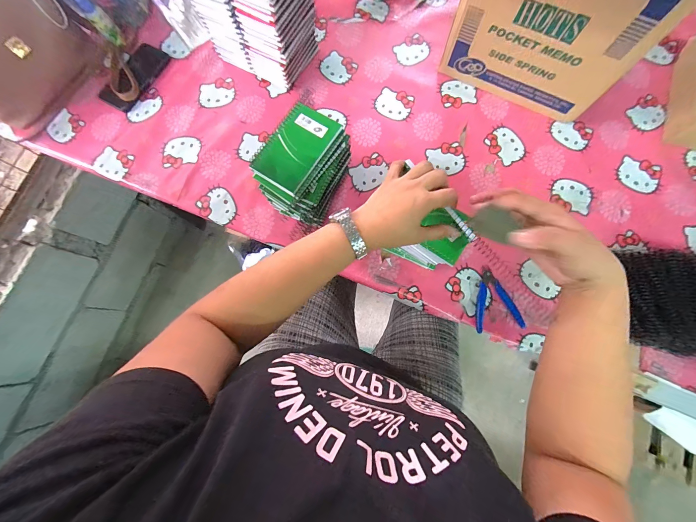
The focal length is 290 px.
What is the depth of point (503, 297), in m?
0.532
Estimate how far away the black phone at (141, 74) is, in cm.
65.0
